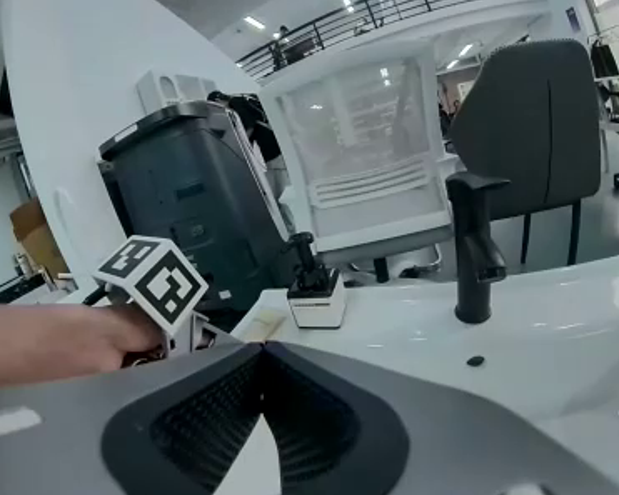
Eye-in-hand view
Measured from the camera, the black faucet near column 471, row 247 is 0.23 metres away.
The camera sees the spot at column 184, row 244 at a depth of 0.91 metres.
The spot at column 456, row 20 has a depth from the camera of 2.90 metres.
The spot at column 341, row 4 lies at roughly 3.90 metres from the camera.
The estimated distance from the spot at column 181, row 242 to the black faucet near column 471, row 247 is 0.94 metres.
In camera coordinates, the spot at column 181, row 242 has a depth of 0.90 metres.
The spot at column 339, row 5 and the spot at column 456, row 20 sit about 2.45 metres from each other.
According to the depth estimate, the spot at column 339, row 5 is 3.92 metres from the camera.
